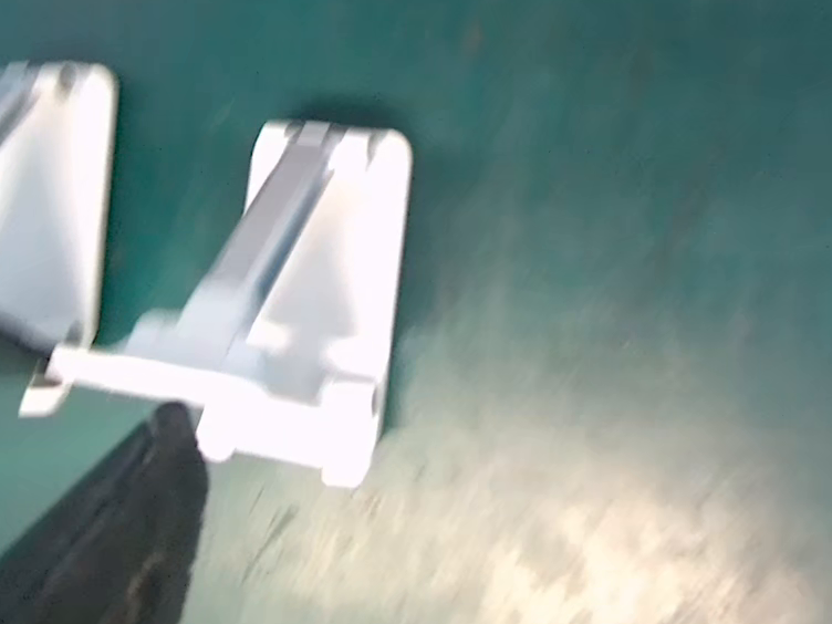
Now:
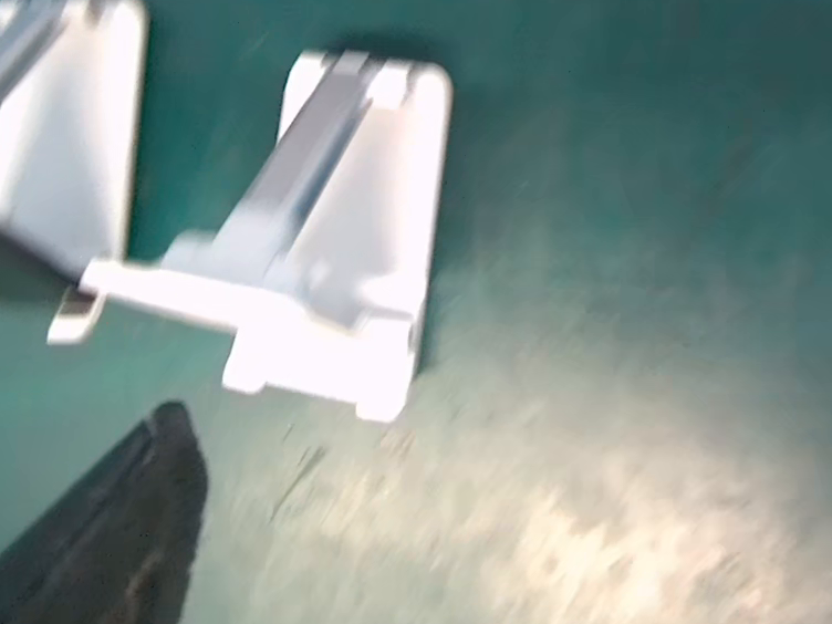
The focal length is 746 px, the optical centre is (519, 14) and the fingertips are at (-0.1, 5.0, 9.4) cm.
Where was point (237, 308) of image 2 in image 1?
[200, 386]
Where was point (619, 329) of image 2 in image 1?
[576, 385]
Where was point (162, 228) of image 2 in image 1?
[131, 299]
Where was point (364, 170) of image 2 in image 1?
[327, 237]
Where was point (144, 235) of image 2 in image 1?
[113, 306]
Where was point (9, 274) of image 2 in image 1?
out of view
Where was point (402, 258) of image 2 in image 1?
[365, 321]
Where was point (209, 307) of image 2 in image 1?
[172, 386]
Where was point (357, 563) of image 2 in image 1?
[327, 623]
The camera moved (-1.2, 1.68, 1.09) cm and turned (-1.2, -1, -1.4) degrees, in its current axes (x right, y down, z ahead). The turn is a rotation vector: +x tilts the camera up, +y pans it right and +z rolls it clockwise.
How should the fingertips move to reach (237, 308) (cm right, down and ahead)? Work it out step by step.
Same point in image 1: (200, 386)
Lens distortion: small, but non-square pixels can throw off triangulation
Estimated depth ≈ 19.2 cm
Right of the camera ≈ -7.3 cm
Down from the camera ≈ 7.1 cm
From the fingertips = (right, down, depth) - fingertips = (-7.3, 7.1, 19.2) - (-0.1, 5.0, 9.4) = (-7.2, 2.1, 9.8) cm
If I closed now, would that point be between the fingertips? no
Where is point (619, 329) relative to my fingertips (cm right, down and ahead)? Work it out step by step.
Same point in image 1: (576, 385)
Lens distortion: small
With the camera's turn undone = (576, 385) rotated by (1.2, 1, 1.4) degrees = (580, 368)
Disparity in x = 580 - 619 = -39 px
Pixels from centre = 580 - 519 = 61 px
Depth = (focal length × move right - pixels from centre × move ahead) / disparity = (746 × (-1.2) - 61 × 1.09) / (-39) = (-895.2 - 66.49) / (-39) = -961.69 / (-39) = 24.7 cm
Right of the camera ≈ 3.3 cm
Down from the camera ≈ 9.8 cm
From the fingertips = (right, down, depth) - fingertips = (3.3, 9.8, 24.7) - (-0.1, 5.0, 9.4) = (3.4, 4.8, 15.3) cm
If I closed now, would that point be between the fingertips? no
